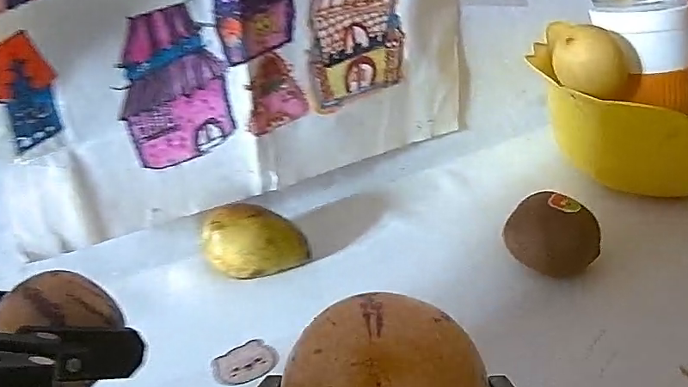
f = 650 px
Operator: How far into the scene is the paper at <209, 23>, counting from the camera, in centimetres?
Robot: Its depth is about 40.3 centimetres.
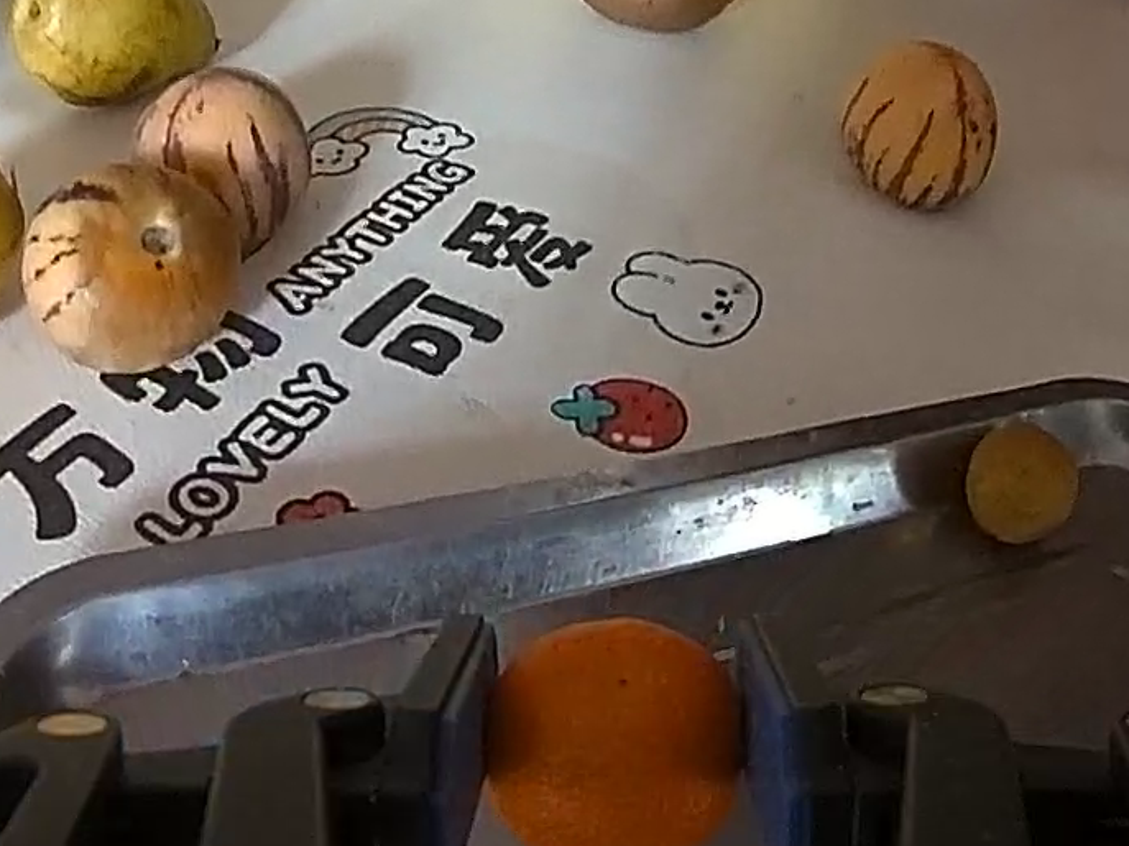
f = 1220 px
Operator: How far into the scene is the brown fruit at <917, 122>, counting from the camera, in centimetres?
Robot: Its depth is about 36.2 centimetres.
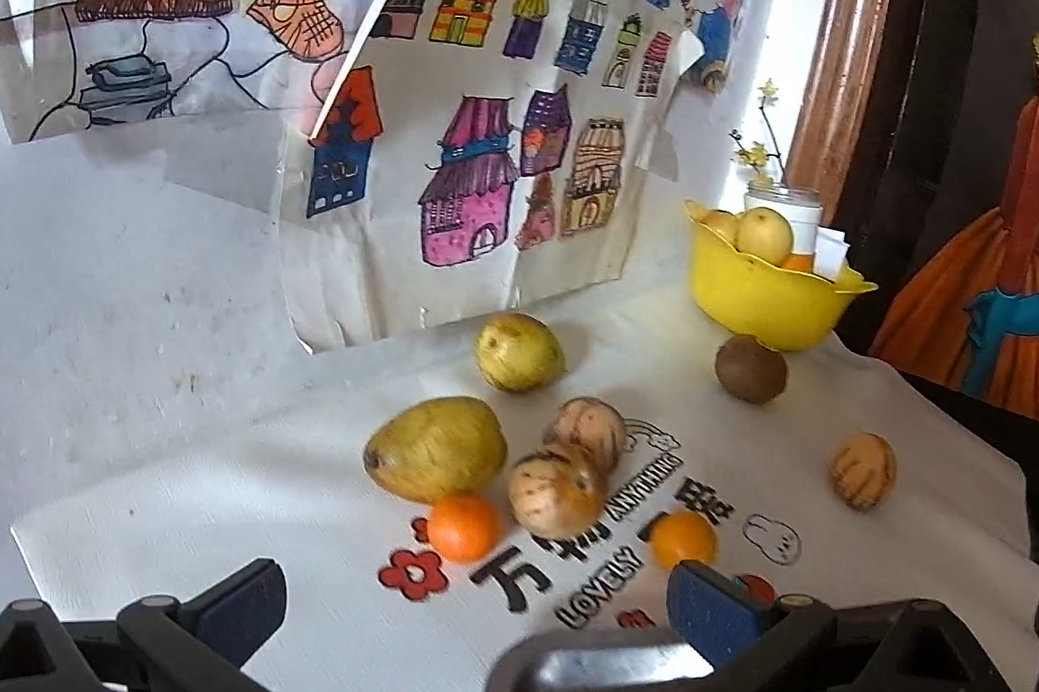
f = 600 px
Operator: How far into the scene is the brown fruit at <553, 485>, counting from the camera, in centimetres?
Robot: Its depth is about 27.8 centimetres.
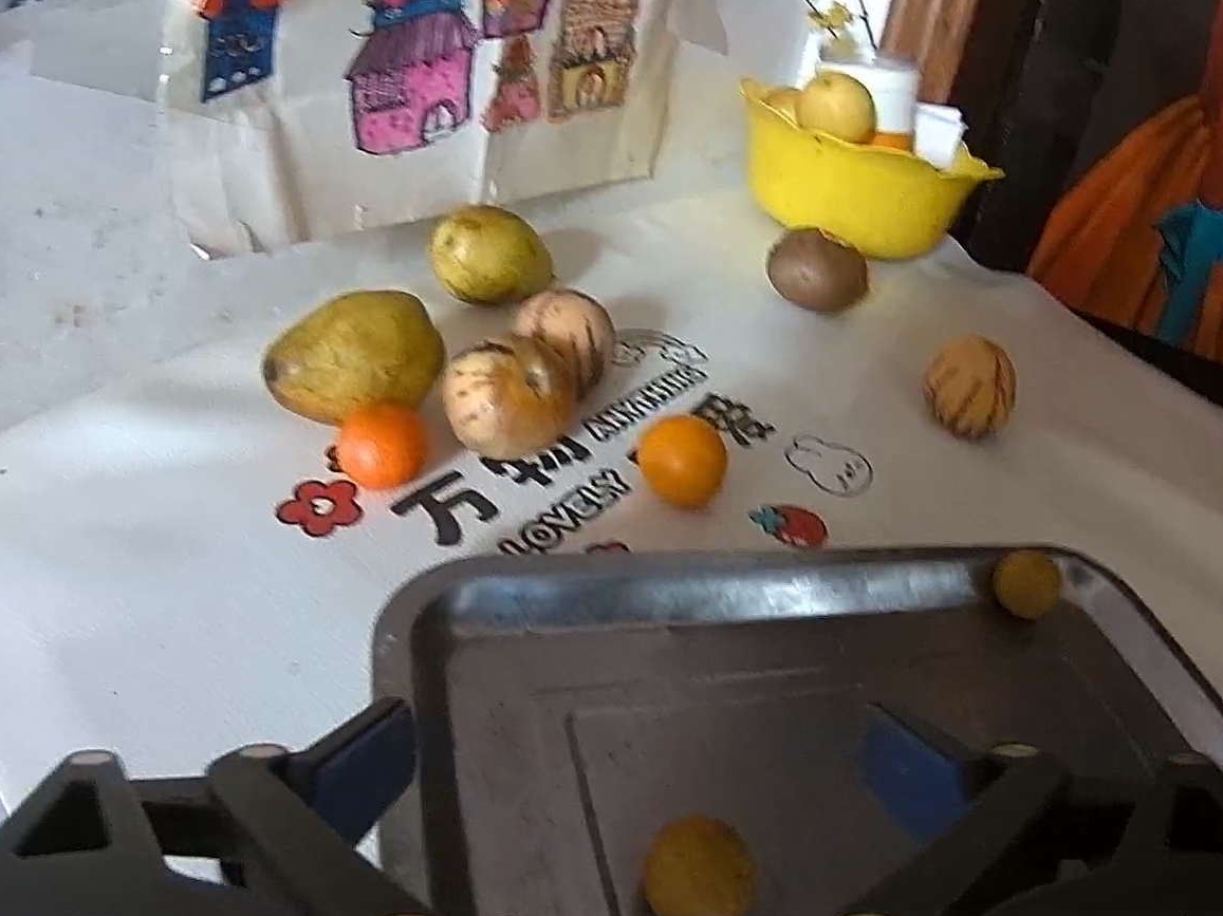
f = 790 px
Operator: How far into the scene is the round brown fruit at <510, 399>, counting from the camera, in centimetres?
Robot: Its depth is about 28.0 centimetres.
